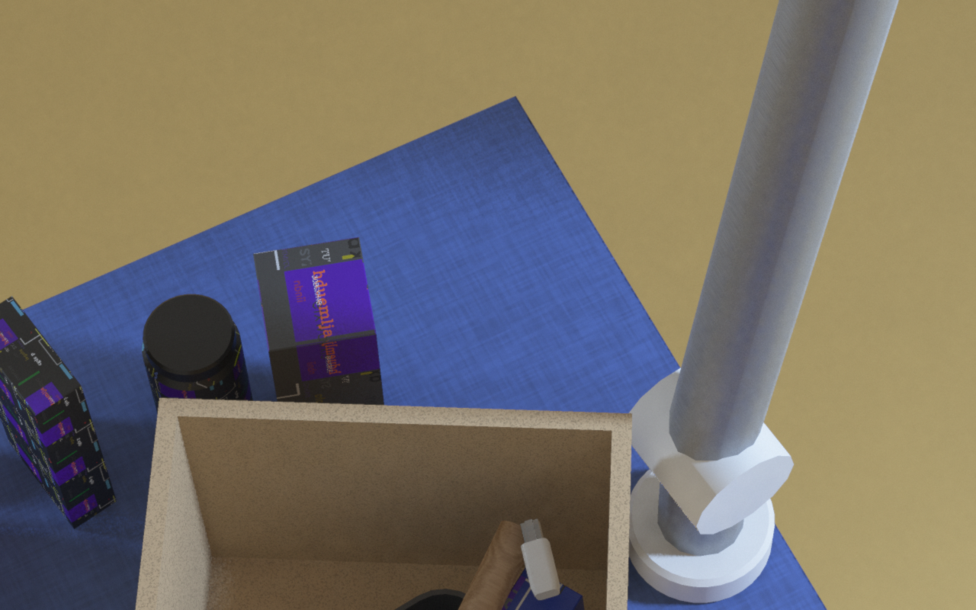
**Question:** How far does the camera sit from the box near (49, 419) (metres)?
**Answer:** Looks like 1.94 m.

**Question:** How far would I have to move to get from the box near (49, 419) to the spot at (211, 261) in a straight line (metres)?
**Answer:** Around 0.28 m.

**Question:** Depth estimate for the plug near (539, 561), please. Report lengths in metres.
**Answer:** 1.88 m from the camera.

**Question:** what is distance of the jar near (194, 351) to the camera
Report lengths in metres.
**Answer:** About 2.01 m from the camera.

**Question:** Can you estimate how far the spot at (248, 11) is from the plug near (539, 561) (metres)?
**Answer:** That's roughly 1.56 m.

